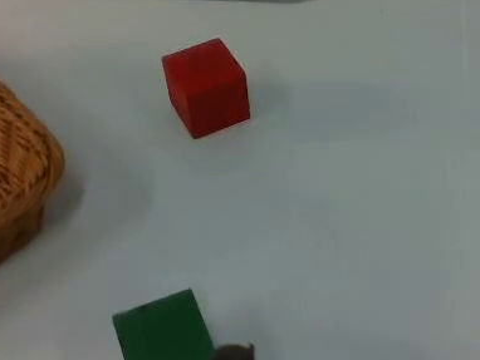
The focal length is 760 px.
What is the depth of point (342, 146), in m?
0.58
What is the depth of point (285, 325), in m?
0.49
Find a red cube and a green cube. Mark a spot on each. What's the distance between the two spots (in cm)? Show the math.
Red cube: at (206, 85), depth ≈ 56.1 cm
Green cube: at (161, 354), depth ≈ 42.5 cm
Gap in the image plane ≈ 16.8 cm
Depth gap = 56.1 − 42.5 = 13.6 cm
Straight-line distance = √(gap in the image plane² + depth gap²) = √(16.8² + 13.6²) = 21.6 cm
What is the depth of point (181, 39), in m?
0.67
